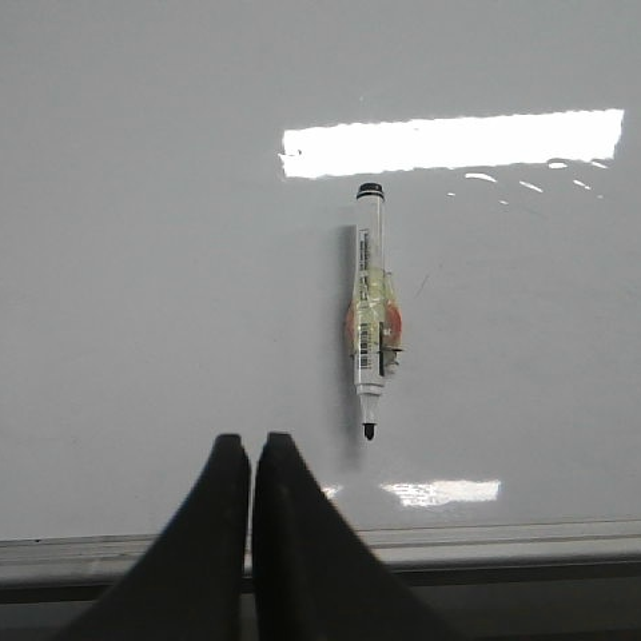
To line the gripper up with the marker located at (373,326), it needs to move 6 cm right.
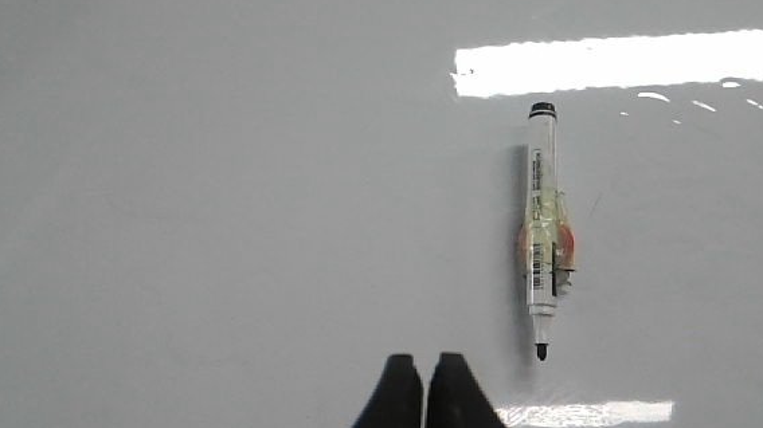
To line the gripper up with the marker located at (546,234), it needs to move 6 cm right.
